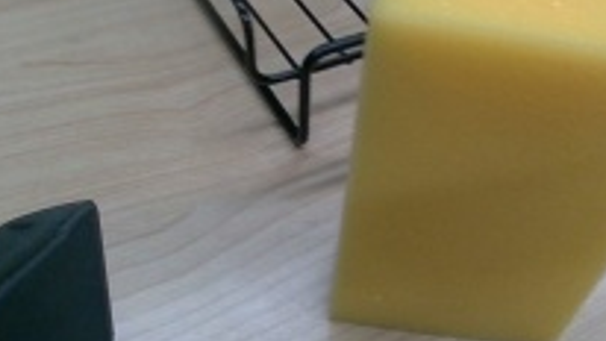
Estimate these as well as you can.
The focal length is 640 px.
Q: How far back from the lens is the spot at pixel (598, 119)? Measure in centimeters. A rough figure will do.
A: 12 cm
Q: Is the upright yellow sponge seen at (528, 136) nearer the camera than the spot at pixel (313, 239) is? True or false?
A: true
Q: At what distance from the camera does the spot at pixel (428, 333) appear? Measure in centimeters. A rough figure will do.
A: 19 cm
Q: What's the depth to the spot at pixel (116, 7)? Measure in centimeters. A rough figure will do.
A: 29 cm
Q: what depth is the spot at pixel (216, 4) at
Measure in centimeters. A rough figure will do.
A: 29 cm
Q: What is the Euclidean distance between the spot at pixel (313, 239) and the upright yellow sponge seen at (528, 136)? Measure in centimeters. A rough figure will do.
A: 10 cm
